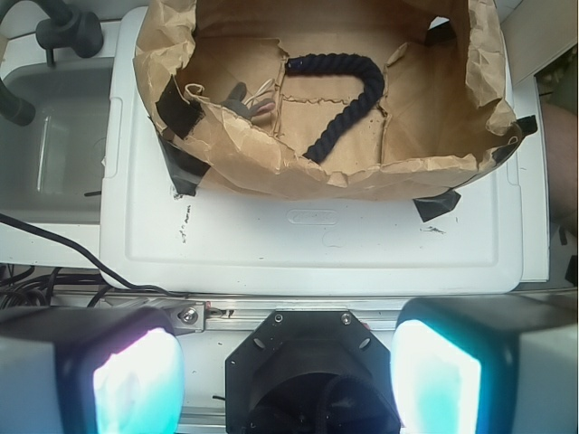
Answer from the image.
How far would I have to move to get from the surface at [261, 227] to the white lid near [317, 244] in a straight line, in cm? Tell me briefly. Estimated: 5.5 centimetres.
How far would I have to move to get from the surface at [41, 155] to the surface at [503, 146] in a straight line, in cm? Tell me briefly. Estimated: 47.1 centimetres.
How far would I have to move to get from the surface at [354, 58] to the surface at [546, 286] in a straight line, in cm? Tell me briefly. Estimated: 30.2 centimetres.
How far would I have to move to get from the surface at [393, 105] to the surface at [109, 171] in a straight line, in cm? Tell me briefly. Estimated: 29.0 centimetres.
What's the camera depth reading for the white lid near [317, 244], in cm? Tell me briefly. Approximately 28.2 centimetres.
